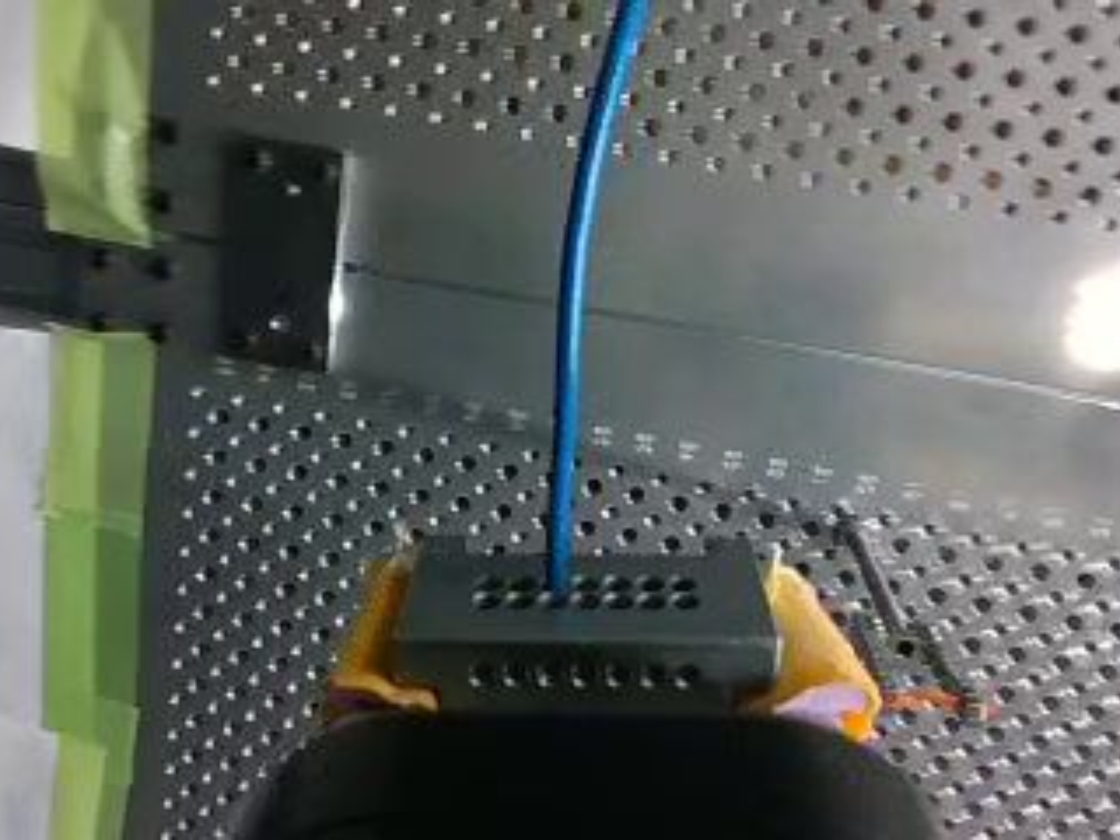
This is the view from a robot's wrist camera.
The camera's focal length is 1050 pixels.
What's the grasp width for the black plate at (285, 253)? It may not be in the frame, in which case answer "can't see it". Something like 5.4cm.
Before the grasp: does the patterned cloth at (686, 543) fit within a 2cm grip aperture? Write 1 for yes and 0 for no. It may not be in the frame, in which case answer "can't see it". can't see it
